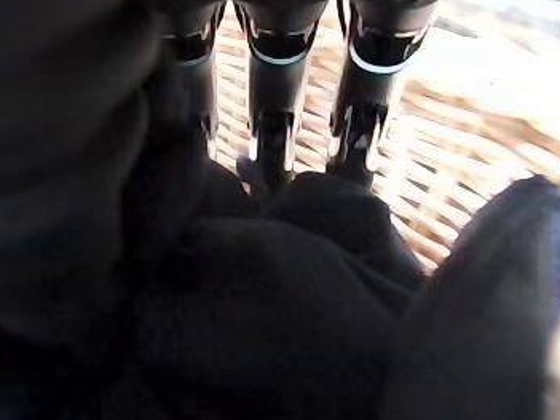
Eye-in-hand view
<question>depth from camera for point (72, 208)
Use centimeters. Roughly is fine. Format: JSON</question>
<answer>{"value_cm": 7}</answer>
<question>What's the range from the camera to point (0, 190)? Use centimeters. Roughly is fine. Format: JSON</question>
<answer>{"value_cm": 6}</answer>
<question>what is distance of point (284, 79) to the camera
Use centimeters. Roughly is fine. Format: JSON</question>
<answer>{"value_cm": 14}</answer>
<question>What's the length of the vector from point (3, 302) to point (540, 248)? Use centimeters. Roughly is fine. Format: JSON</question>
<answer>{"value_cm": 9}</answer>
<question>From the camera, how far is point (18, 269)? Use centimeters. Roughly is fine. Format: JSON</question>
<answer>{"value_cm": 7}</answer>
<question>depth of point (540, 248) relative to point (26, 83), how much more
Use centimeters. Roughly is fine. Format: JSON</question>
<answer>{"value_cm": 4}</answer>
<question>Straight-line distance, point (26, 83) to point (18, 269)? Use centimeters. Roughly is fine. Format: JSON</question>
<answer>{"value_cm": 3}</answer>
